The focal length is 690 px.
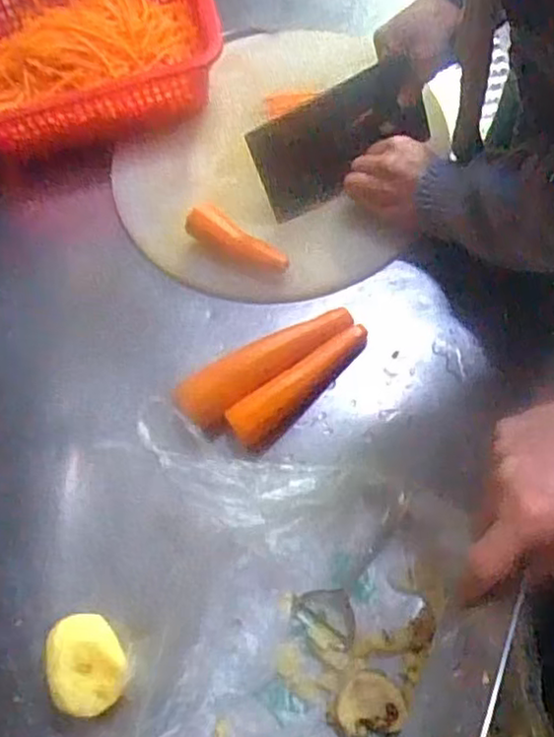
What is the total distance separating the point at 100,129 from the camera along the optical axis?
2.373 feet

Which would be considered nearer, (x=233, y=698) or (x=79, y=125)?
(x=233, y=698)

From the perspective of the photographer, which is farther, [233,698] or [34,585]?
[34,585]

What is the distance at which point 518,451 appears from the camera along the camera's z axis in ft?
1.180

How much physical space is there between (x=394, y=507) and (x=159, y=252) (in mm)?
351

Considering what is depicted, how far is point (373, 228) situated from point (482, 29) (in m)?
0.192

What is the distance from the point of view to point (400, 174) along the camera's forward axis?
2.094 feet

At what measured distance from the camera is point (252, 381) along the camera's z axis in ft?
2.022

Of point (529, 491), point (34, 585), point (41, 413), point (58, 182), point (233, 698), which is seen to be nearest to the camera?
point (529, 491)

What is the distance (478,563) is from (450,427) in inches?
10.44

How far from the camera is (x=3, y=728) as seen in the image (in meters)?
0.550

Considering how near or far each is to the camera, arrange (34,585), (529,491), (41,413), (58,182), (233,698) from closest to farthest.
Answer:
(529,491) < (233,698) < (34,585) < (41,413) < (58,182)

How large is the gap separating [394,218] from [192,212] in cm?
20.1

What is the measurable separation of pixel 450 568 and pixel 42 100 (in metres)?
0.609

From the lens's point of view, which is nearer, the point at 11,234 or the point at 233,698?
the point at 233,698

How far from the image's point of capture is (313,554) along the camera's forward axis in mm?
568

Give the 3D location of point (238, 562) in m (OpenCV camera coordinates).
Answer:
(-0.032, 0.160, 0.567)

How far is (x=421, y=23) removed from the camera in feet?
2.065

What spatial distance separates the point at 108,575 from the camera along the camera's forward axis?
589 millimetres

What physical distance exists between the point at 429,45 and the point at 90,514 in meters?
0.534

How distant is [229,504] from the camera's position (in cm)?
54.8

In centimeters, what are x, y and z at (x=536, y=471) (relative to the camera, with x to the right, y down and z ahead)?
(13.4, 5.3, 34.7)

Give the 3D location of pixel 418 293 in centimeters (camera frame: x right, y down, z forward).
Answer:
(13.9, -7.4, 66.8)
